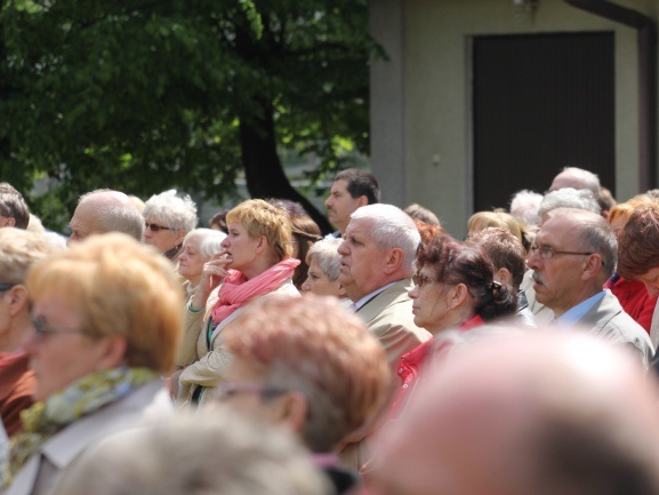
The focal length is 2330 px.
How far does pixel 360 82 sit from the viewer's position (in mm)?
29060

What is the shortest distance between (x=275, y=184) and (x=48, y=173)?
4004mm

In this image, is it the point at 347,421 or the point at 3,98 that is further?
the point at 3,98

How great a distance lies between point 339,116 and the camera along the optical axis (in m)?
30.3

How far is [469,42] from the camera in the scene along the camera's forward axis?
87.3ft

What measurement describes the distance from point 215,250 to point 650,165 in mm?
11621

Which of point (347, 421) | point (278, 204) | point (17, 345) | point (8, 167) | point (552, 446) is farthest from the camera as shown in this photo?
point (8, 167)

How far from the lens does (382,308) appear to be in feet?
34.9

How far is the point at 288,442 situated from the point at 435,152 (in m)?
24.3

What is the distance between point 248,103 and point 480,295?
17.8 m

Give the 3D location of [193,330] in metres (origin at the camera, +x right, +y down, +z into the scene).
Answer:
(-0.73, 0.45, 12.50)

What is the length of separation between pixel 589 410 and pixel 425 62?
974 inches

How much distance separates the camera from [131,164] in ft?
96.6

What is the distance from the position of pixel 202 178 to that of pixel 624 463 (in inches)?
1133

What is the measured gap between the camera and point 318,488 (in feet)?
10.0

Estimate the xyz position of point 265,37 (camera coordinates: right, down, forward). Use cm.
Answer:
(-80, -261, 2901)

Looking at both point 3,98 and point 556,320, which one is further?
point 3,98

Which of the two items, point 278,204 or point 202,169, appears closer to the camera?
point 278,204

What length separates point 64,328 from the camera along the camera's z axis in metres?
5.74

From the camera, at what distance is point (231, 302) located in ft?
38.5

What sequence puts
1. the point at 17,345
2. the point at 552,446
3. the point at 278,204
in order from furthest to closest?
the point at 278,204 → the point at 17,345 → the point at 552,446

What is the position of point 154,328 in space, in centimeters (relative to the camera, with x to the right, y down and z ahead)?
(-43, 20, 573)

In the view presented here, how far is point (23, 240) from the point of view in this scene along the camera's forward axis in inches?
300
